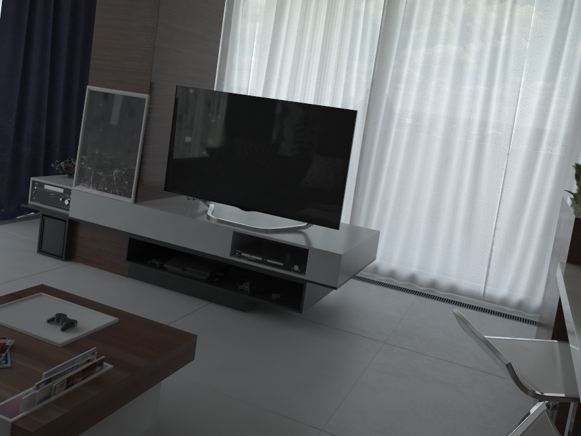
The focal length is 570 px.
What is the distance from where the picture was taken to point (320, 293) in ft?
11.7

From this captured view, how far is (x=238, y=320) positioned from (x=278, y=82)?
2.27 m

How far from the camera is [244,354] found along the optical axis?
296 cm

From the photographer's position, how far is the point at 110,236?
383cm

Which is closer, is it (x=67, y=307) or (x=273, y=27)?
(x=67, y=307)

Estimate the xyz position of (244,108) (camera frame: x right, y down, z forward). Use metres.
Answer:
(-0.28, -0.67, 3.50)

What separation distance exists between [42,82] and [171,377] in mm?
3300

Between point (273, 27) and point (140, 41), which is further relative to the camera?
point (273, 27)

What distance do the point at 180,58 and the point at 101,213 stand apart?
1.16 m

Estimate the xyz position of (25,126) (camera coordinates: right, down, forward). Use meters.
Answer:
(-2.24, -0.77, 4.79)

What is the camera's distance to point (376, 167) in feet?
14.9

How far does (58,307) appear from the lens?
2.32m

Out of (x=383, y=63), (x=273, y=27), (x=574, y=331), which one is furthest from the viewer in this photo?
(x=273, y=27)

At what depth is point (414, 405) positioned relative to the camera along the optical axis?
2703mm

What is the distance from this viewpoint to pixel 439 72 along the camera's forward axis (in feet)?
14.1

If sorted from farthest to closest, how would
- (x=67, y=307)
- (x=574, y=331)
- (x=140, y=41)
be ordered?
(x=140, y=41), (x=67, y=307), (x=574, y=331)

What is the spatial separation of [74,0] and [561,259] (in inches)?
176

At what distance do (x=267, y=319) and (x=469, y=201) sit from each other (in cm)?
186

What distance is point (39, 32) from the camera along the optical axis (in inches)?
185

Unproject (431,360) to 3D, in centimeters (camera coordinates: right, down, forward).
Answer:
(77, 77, 322)

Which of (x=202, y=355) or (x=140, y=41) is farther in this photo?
(x=140, y=41)

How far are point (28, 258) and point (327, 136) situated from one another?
2189mm

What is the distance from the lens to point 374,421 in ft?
8.26
